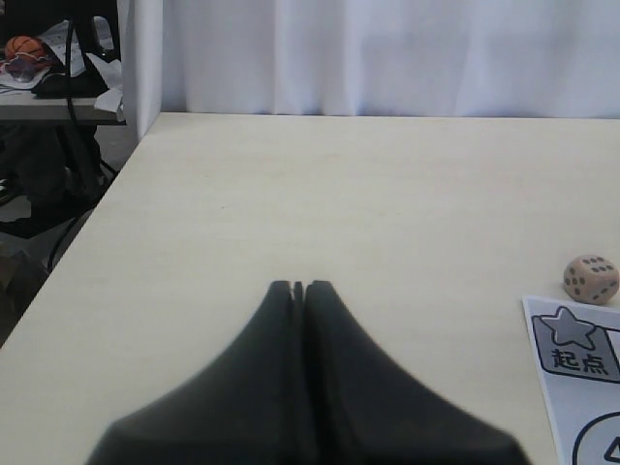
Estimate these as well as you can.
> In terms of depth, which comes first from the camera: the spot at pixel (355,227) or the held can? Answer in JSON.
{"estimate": null}
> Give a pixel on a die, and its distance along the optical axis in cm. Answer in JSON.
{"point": [591, 279], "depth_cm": 36}
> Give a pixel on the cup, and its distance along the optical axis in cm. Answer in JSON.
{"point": null, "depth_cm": null}
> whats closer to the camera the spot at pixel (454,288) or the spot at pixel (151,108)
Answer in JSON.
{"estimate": "spot at pixel (454,288)"}
